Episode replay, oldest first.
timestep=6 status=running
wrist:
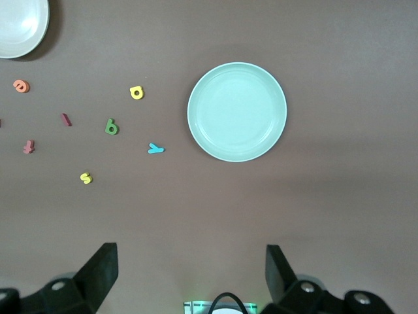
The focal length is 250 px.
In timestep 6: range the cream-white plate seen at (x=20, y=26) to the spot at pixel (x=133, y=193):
409 mm
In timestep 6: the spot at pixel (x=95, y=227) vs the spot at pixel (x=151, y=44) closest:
the spot at pixel (x=151, y=44)
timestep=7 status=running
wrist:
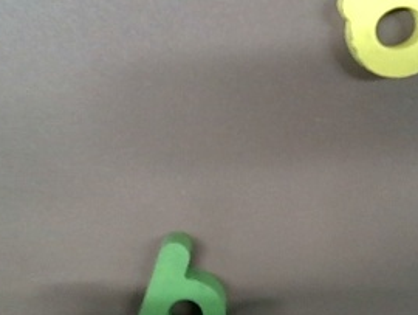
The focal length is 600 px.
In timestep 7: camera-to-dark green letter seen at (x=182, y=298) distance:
172 mm
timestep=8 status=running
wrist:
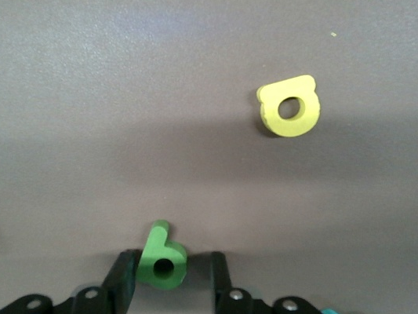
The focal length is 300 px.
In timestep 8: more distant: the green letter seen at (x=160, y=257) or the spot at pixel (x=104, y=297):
the green letter seen at (x=160, y=257)
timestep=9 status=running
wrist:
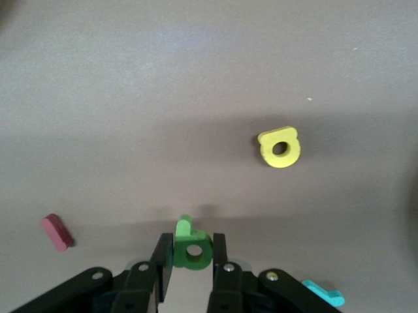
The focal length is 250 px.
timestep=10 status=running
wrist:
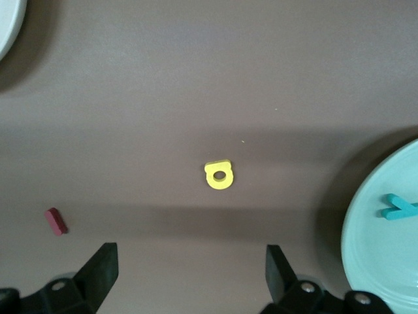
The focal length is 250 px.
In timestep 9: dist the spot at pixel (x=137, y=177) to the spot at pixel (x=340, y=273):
170 mm
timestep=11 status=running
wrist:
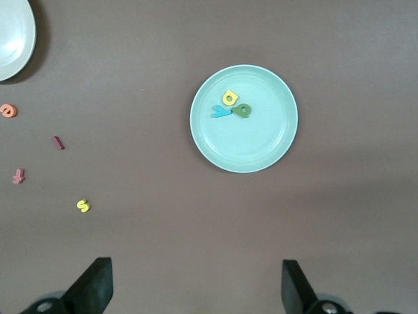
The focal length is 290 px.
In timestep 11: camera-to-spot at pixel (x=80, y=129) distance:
578 mm
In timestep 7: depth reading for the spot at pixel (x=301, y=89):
162 mm
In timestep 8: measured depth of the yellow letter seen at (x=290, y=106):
142 mm
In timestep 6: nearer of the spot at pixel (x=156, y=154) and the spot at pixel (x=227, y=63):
the spot at pixel (x=227, y=63)
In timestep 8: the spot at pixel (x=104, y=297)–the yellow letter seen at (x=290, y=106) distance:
113 mm
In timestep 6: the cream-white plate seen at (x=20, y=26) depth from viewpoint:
498 mm
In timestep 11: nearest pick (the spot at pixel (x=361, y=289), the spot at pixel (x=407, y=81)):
the spot at pixel (x=407, y=81)
